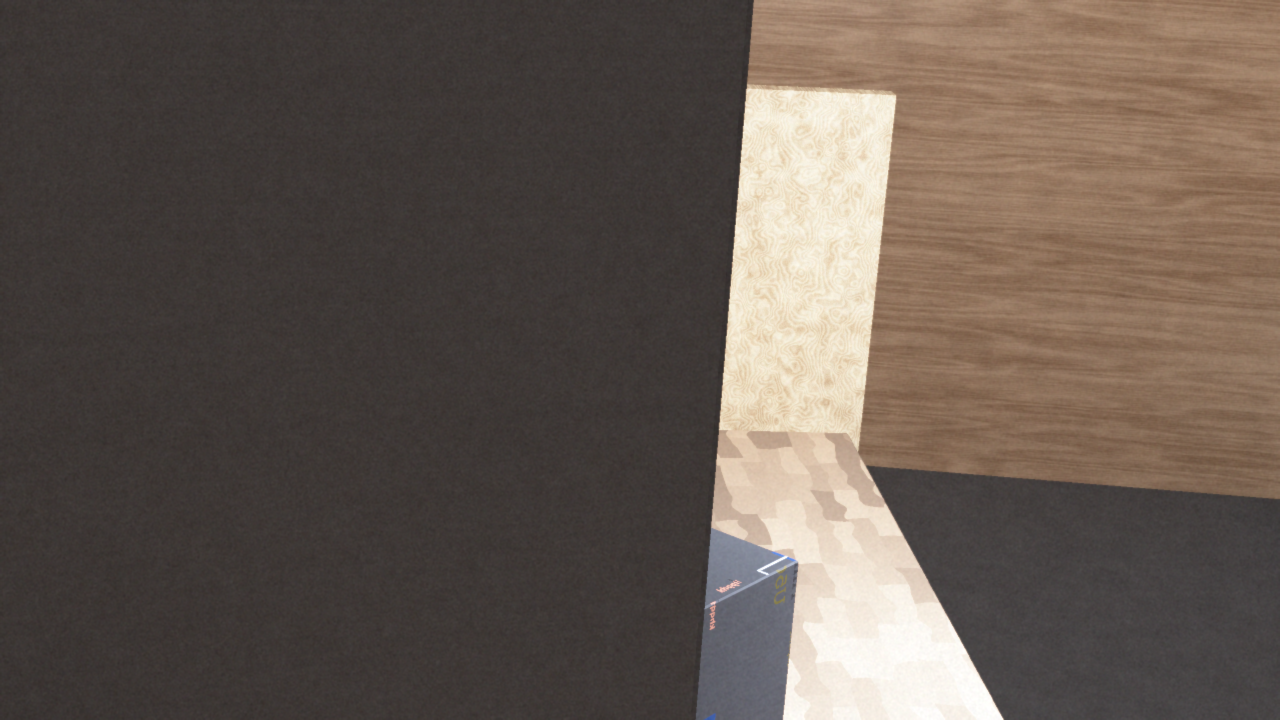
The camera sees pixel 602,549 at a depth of 64.5 cm.
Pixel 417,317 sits 59.7 cm from the camera.
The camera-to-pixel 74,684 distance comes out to 60.2 cm.
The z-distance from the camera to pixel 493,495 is 62.6 cm.
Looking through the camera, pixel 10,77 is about 53.5 cm away.
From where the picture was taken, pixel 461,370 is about 60.8 cm away.
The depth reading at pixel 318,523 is 61.0 cm.
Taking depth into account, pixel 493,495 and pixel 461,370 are 4.7 cm apart.
